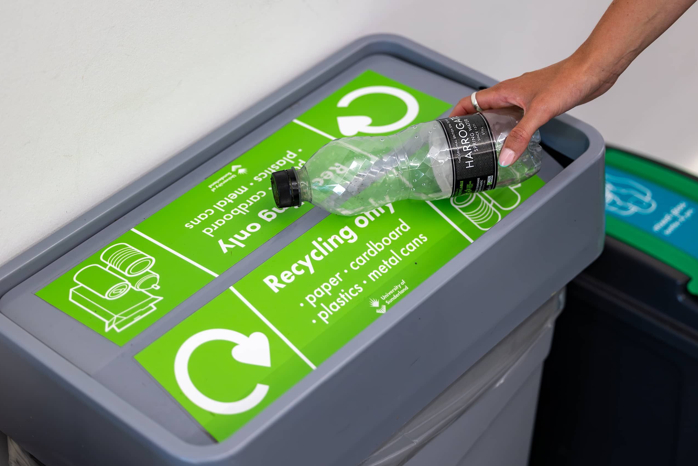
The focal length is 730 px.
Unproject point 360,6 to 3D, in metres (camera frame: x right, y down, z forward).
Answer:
(0.02, -0.30, 0.98)

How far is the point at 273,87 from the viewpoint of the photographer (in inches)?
36.9

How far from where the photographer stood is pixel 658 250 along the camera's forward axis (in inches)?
39.9

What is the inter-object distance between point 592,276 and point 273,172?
54 centimetres

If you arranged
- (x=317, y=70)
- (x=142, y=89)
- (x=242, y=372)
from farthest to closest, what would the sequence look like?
(x=317, y=70)
(x=142, y=89)
(x=242, y=372)

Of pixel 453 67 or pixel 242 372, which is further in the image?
pixel 453 67

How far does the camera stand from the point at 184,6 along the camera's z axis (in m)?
0.78

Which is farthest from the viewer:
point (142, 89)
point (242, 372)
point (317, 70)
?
point (317, 70)

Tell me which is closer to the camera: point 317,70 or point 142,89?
point 142,89

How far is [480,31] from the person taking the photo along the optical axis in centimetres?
117

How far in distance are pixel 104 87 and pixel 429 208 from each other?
1.19 feet

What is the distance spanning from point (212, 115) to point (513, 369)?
0.48 m

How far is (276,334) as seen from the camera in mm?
662

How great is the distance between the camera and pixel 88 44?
0.72m

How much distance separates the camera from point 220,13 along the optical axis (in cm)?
82

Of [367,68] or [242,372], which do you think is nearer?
[242,372]

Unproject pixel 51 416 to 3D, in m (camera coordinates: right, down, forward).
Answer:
(-0.27, 0.17, 0.68)

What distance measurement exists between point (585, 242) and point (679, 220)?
30 cm

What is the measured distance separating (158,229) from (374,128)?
0.27 metres

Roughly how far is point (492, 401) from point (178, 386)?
425mm

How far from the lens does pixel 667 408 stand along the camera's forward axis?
1.06m

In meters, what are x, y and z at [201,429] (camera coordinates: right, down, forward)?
(-0.12, 0.16, 0.60)

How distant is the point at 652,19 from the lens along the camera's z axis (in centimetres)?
80
